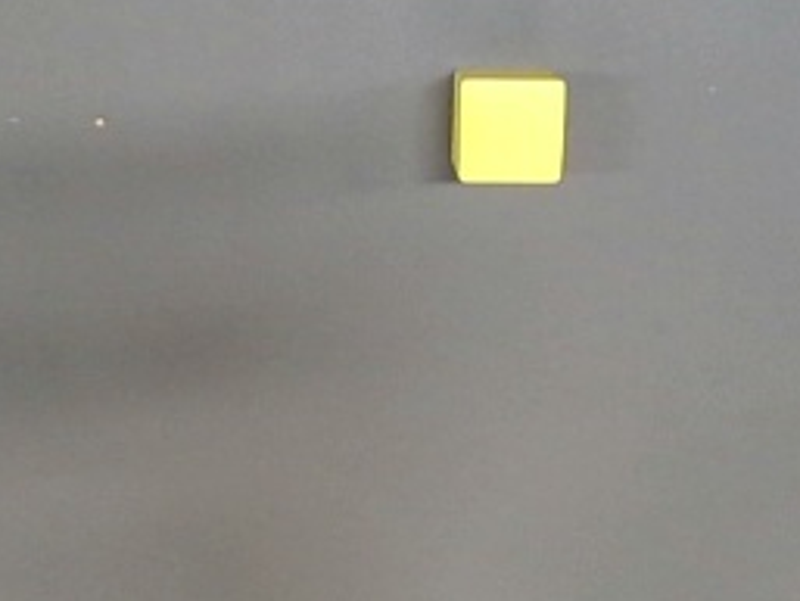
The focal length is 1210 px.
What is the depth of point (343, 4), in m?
0.61
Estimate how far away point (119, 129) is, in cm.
62.6
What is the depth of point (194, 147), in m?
0.63
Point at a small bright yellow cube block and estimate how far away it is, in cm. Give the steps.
Position in the image: (505, 107)
Opposite edges: (452, 125), (564, 130)
Size in pixels = √((564 − 452)² + (130 − 125)²) = 112 px
Real size ≈ 5.3 cm
Distance = focal length × real size ÷ size in pixels = 1210 × 5.3 ÷ 112 = 57.3 cm
